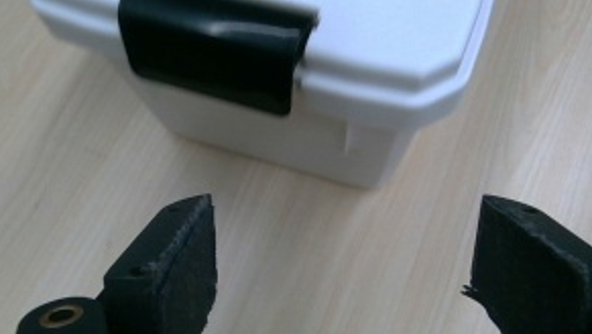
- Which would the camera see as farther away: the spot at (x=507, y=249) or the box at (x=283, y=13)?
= box at (x=283, y=13)
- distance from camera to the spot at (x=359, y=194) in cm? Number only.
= 28.0
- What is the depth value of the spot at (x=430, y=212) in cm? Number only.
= 27.3
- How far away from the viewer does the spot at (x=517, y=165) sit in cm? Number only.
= 28.0
